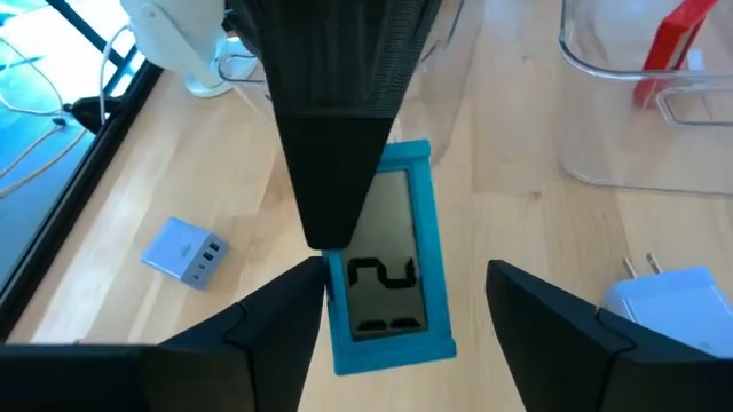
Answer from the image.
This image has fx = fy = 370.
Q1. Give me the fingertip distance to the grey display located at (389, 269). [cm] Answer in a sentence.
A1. The distance from the fingertips to the grey display located at (389, 269) is 0.8 cm.

